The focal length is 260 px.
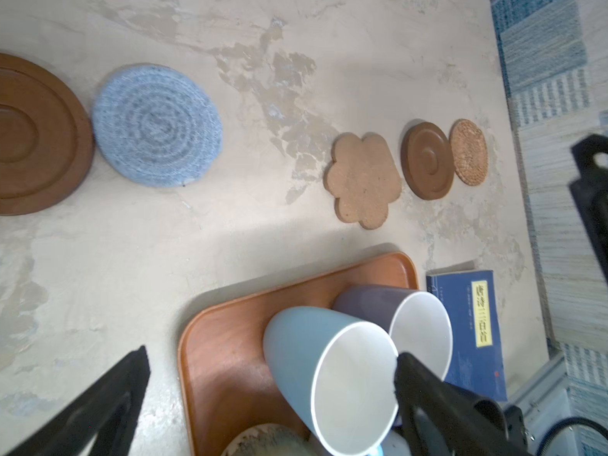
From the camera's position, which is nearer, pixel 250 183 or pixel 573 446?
pixel 250 183

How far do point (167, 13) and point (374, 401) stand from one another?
1.210ft

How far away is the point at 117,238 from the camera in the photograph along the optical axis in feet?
0.651

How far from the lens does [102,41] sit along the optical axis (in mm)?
198

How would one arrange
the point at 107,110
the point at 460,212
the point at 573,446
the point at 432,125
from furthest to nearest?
the point at 573,446 > the point at 460,212 > the point at 432,125 > the point at 107,110

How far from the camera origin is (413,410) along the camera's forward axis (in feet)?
0.308

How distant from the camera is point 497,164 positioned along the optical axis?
538 mm

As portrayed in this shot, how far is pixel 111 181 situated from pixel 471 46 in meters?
0.635

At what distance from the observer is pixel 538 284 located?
626 mm

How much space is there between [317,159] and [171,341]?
0.236 metres

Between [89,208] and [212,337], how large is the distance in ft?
0.486

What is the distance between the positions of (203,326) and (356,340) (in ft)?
0.447

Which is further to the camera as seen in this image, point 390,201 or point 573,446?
point 573,446

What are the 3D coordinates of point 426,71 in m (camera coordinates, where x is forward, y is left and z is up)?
(0.439, -0.193, 0.236)

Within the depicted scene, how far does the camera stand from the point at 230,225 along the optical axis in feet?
0.827

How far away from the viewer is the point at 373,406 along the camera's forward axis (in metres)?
0.212

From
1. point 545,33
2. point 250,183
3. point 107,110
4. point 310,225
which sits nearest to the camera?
point 107,110

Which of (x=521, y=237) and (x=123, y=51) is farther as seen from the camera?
(x=521, y=237)

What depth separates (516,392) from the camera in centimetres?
52.0

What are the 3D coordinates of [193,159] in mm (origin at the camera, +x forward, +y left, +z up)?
(229, 105, 60)

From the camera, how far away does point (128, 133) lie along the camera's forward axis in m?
0.201

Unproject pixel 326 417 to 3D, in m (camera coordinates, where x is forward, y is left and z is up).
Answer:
(0.206, -0.015, -0.135)

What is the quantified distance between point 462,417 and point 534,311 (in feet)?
2.139
